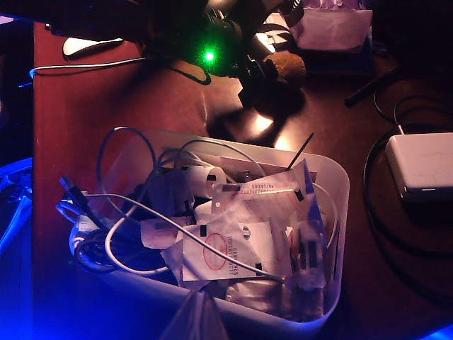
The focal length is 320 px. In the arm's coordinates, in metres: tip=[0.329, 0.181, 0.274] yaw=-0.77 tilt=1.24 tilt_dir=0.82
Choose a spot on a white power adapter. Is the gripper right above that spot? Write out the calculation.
White power adapter: pixel (422, 165)
Going straight down, the gripper lands: below the picture
Offset right in the picture ≈ 0.203 m
Offset up in the picture ≈ 0.201 m
Picture right, in the arm's axes = (cos(yaw), sin(yaw)) = (cos(-0.77), sin(-0.77)) = (0.718, -0.696)
Picture up, in the arm's axes = (-sin(yaw), cos(yaw)) = (0.696, 0.718)
Move = offset right × picture right + offset up × picture up = 0.203 × (0.718, -0.696) + 0.201 × (0.696, 0.718) = (0.286, 0.003) m
Goal = tip + move = (0.329, 0.181) + (0.286, 0.003) = (0.615, 0.184) m
Length of the move = √(0.286² + 0.003²) = 0.286 m
Lined up (within 0.02 m)? 0.286 ≥ 0.02, so no
